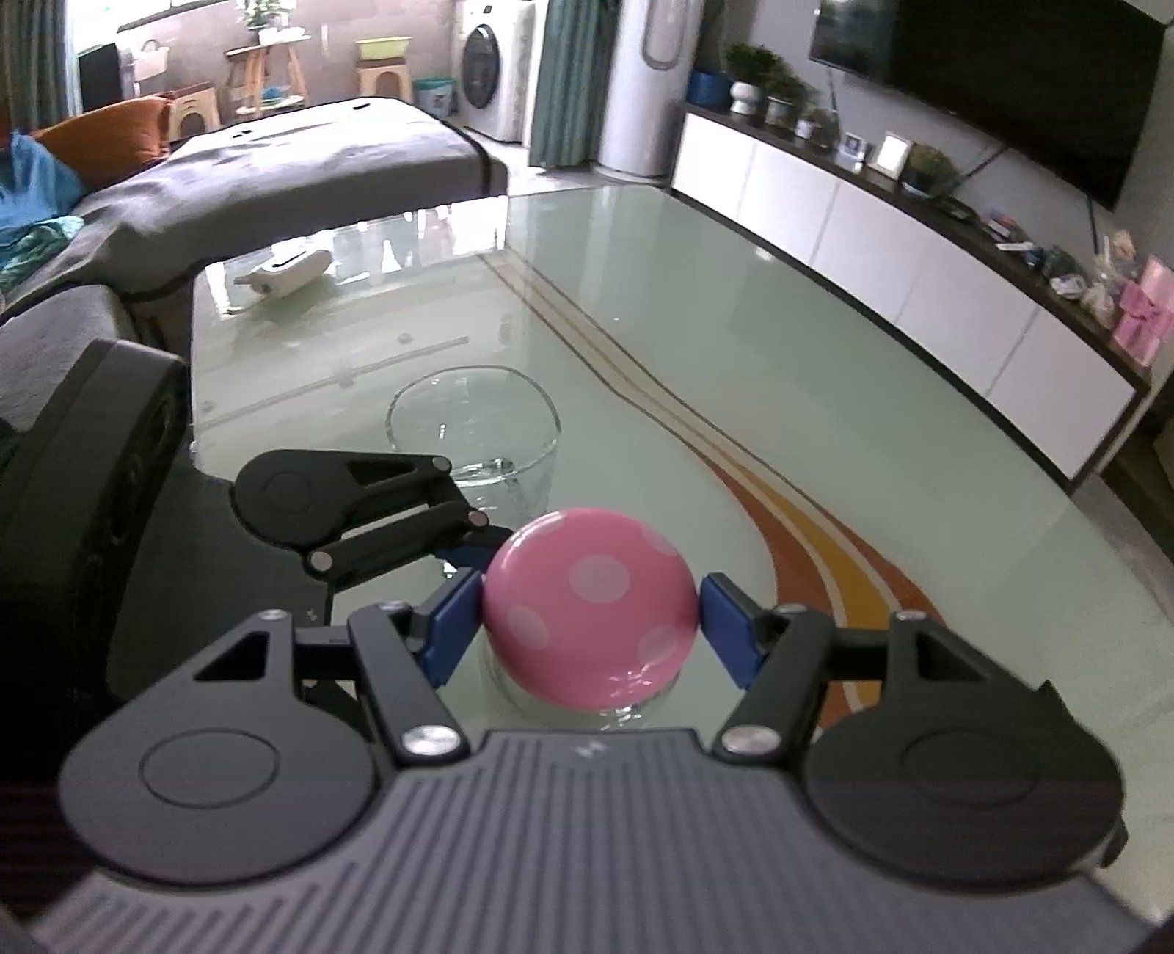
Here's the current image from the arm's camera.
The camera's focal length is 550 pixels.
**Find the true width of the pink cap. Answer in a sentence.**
My estimate is 0.055 meters.

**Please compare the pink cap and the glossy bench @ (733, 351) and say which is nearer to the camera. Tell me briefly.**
Closer: the pink cap

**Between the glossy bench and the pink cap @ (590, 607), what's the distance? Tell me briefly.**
~0.440 meters

